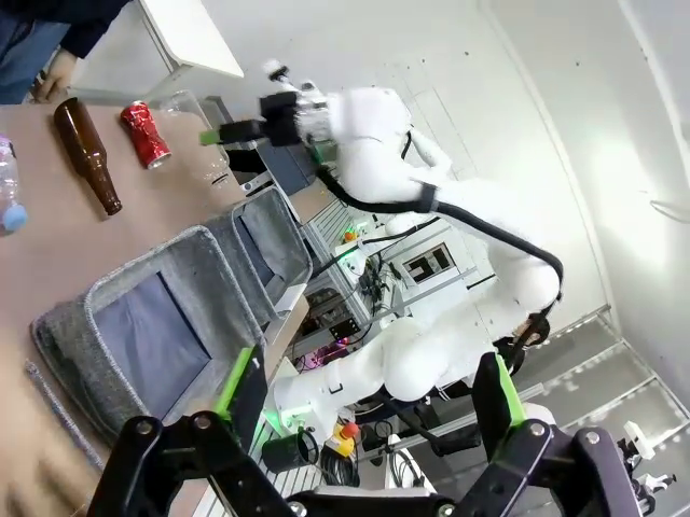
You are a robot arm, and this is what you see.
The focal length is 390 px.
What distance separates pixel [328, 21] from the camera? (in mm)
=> Its depth is about 2492 mm.
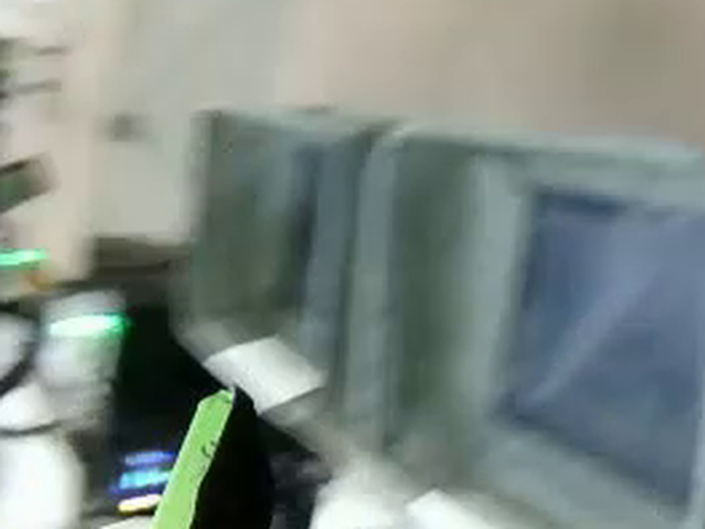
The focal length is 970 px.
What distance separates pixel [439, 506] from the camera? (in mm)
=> Its depth is about 573 mm.
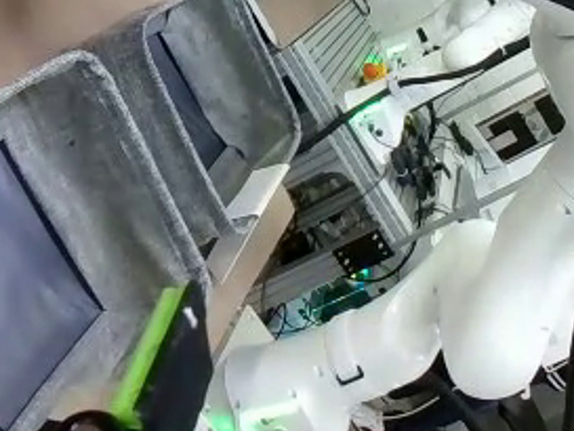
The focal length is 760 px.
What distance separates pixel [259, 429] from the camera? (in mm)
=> Its depth is about 940 mm.
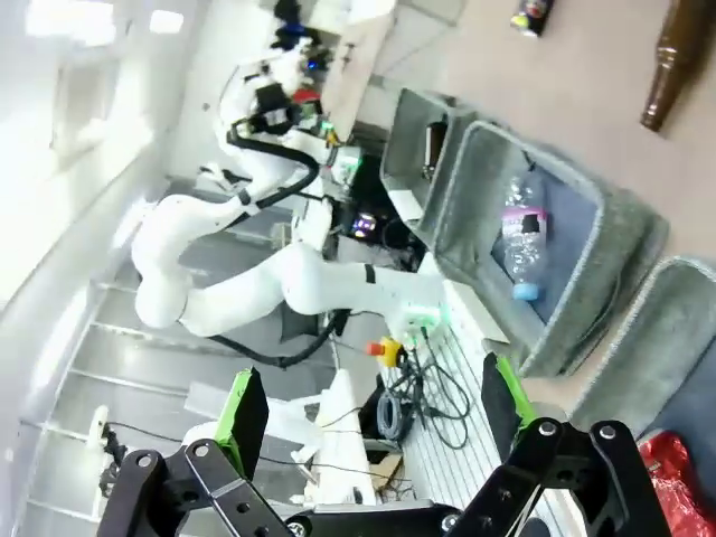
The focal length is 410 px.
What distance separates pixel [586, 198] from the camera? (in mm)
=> Its depth is about 444 mm.
